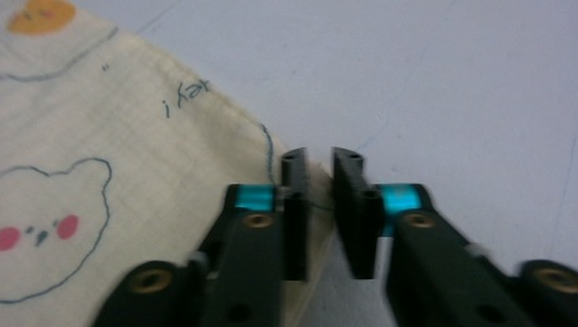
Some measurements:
Q1. dist point [427, 151] to point [355, 100]?
[A] 4 centimeters
[B] 2 centimeters
[C] 1 centimeter
A1. [A]

Q2. How far is point [285, 207] away from point [92, 199]?
[A] 4 centimeters
[B] 8 centimeters
A2. [B]

Q3. Which is closest to the camera between point [297, 56] and point [292, 202]?
[A] point [292, 202]
[B] point [297, 56]
A3. [A]

